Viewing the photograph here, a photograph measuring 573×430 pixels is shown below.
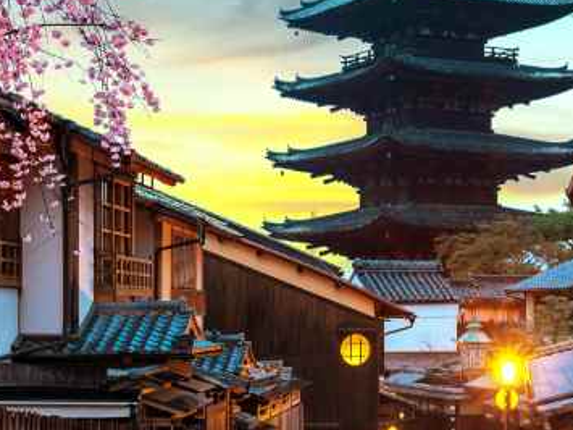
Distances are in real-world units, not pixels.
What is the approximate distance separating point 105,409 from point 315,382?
12.9m

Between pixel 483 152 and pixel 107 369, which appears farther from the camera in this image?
pixel 483 152

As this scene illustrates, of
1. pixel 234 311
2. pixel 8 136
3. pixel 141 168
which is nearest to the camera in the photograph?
pixel 8 136

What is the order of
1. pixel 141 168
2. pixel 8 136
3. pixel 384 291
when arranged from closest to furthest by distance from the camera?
pixel 8 136 → pixel 141 168 → pixel 384 291

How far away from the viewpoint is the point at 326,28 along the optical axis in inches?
2038

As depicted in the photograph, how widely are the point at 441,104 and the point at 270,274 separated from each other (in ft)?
67.8

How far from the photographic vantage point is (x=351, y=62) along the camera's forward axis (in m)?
50.1

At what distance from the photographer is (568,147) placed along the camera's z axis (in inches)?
1924

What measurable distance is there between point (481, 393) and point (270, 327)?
184 inches

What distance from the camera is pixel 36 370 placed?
1822 centimetres

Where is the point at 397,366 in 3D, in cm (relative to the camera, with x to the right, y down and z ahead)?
(346, 464, 4506)

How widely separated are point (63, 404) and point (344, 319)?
1337 cm

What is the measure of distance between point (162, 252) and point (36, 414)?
1173cm

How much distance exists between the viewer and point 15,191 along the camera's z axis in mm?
18223

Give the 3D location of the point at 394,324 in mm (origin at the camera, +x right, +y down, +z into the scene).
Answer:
(3280, 3267, 43900)

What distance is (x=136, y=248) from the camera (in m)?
24.8

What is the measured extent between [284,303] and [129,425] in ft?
44.6

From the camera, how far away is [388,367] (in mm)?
45185

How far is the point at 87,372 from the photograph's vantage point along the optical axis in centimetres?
1816

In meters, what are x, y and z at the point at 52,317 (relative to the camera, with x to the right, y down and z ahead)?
(-3.08, 1.36, 19.92)

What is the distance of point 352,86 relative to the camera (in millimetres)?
49803

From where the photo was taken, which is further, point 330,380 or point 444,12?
point 444,12

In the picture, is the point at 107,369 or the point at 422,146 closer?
the point at 107,369
